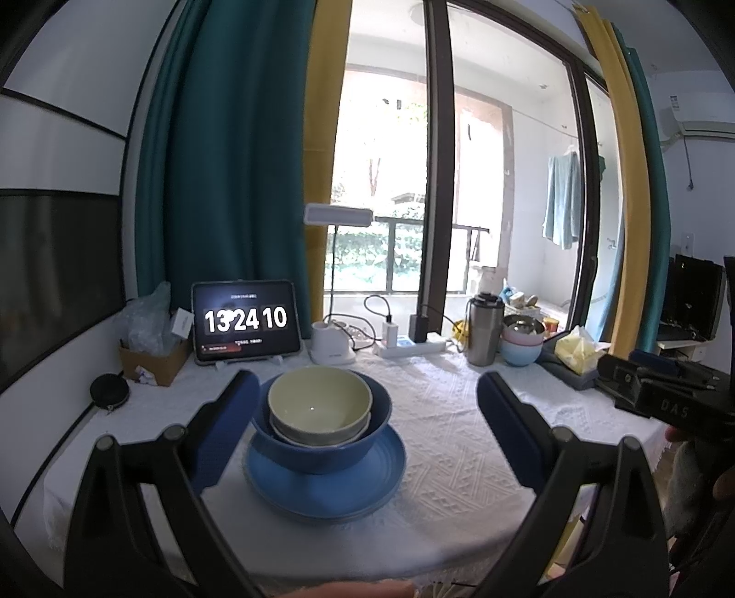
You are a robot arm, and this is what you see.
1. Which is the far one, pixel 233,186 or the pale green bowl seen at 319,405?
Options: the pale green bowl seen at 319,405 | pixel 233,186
pixel 233,186
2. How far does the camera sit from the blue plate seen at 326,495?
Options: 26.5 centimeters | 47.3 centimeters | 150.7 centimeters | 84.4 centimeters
26.5 centimeters
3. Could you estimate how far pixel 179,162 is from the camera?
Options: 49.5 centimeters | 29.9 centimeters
49.5 centimeters
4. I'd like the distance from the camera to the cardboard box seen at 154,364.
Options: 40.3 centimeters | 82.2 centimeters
40.3 centimeters
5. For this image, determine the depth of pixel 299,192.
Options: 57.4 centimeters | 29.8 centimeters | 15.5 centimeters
57.4 centimeters
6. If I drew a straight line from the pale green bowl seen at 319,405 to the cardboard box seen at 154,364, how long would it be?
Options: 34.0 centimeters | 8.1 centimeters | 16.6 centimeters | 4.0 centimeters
34.0 centimeters
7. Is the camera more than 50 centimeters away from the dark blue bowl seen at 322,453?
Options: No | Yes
No
